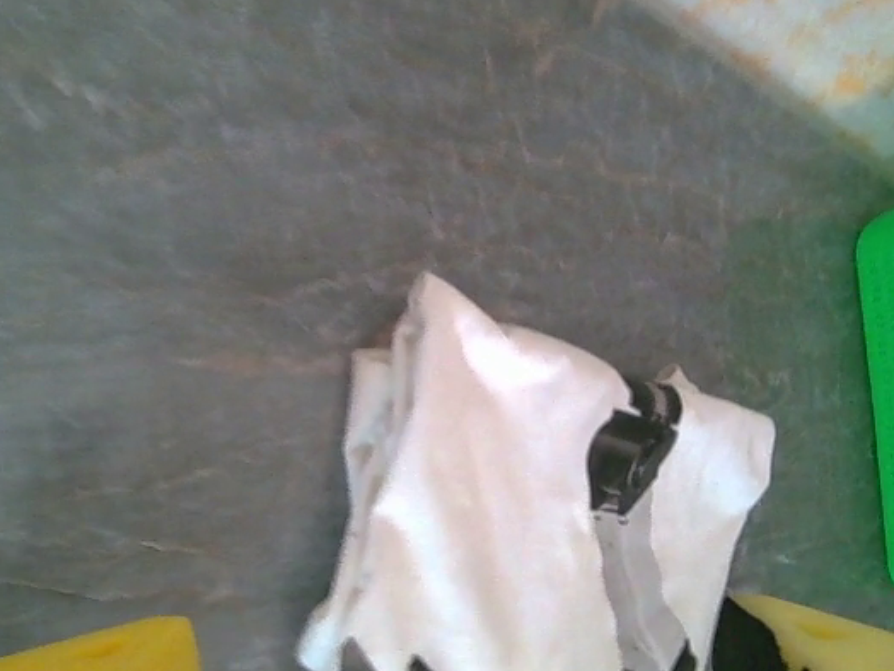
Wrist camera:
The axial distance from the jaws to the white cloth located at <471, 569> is 16.6 cm.
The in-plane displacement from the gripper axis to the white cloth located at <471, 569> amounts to 0.8 cm right and 13.4 cm down.
